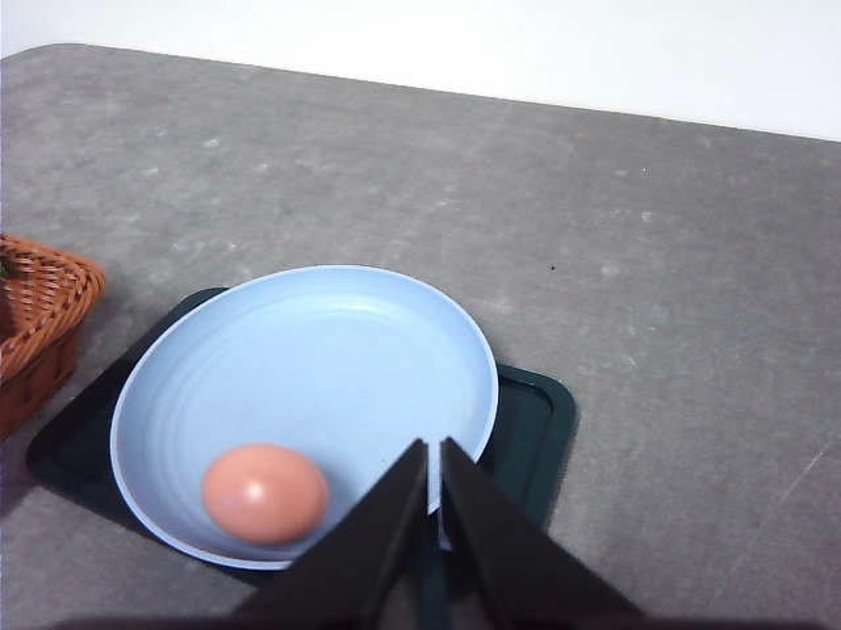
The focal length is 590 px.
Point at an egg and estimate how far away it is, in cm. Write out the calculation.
Location: (264, 492)
Endpoints: (203, 494), (327, 494)
Size in pixels = 327 − 203 = 124 px
Real size ≈ 5.3 cm
Distance = focal length × real size ÷ size in pixels = 590 × 5.3 ÷ 124 = 25.2 cm
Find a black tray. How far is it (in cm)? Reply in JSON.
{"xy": [523, 458], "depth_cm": 31.1}
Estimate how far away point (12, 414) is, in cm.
32.0
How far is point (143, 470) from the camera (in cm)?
29.2
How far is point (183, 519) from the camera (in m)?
0.28
